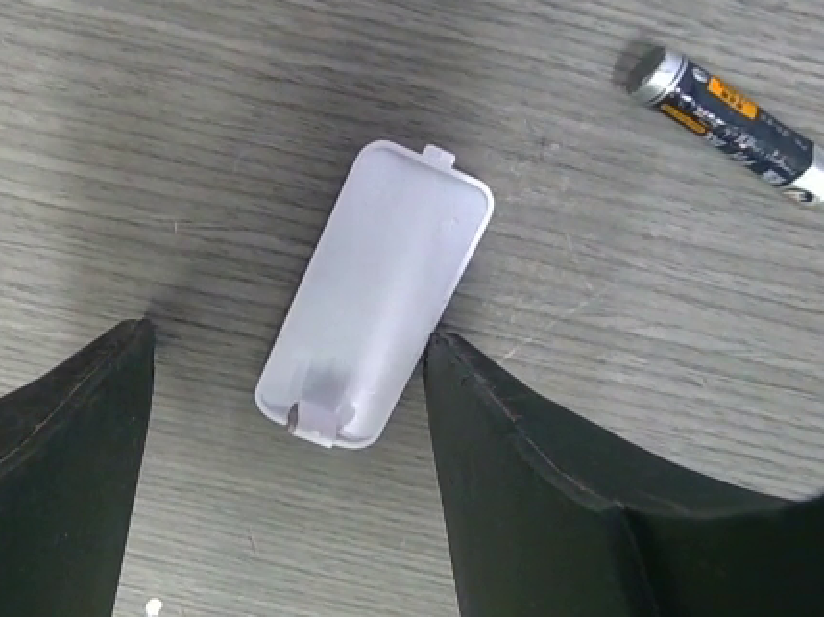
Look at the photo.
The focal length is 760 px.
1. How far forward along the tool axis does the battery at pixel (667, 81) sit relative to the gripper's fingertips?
Around 2 cm forward.
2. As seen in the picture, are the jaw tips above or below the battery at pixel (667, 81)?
In the picture, the jaw tips are below the battery at pixel (667, 81).
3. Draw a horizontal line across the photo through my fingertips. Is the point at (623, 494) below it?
Yes.
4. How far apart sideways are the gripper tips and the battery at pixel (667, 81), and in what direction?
Just about 6 cm to the right.
